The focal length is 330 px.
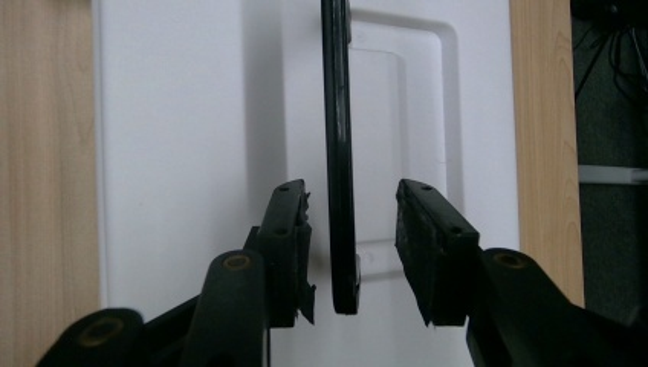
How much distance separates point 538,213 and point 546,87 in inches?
5.36

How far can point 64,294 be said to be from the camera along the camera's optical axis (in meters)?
0.224

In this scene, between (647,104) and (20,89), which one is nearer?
(20,89)

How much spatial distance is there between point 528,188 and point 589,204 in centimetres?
116.8

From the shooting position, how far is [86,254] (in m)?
0.228

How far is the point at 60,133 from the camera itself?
0.224m

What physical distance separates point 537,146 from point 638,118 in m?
1.422

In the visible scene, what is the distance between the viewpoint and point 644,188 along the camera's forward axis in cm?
131.0

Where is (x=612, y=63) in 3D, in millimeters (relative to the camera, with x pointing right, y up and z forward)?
(1115, 462, 1275)

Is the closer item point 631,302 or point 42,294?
point 42,294

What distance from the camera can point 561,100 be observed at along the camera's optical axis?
363 mm

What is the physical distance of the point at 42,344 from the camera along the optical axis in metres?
0.220

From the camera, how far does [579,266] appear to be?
14.55 inches

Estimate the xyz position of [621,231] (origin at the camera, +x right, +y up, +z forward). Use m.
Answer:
(1.149, -0.187, 1.273)

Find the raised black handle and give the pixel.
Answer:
(340,153)

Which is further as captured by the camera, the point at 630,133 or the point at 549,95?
the point at 630,133

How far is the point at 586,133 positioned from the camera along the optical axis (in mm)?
1236

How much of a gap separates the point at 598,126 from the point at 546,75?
1209mm
